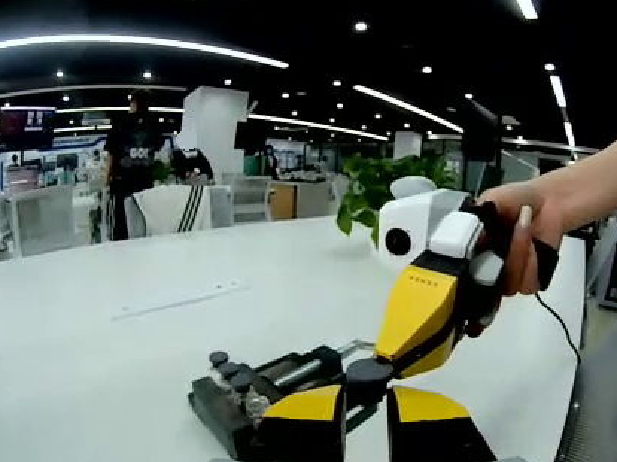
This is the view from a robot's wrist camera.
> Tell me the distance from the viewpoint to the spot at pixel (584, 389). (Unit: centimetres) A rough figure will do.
23 cm
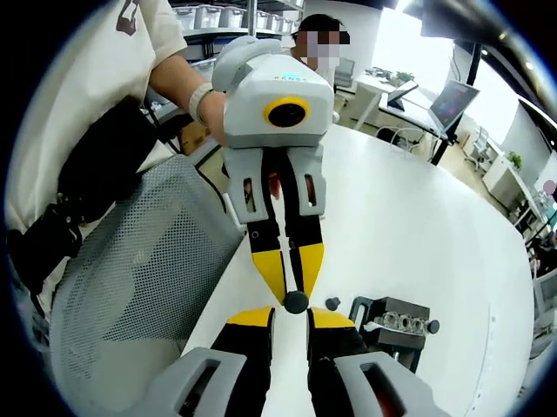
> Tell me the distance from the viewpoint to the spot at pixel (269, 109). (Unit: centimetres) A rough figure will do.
9 cm
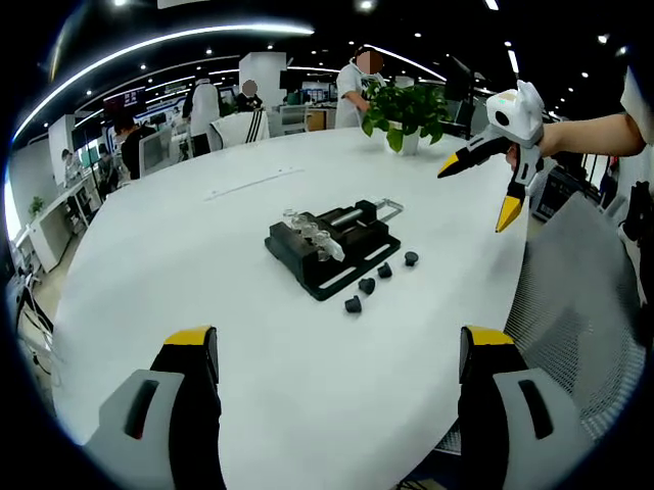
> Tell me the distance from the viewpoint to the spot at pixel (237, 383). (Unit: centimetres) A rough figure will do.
15 cm
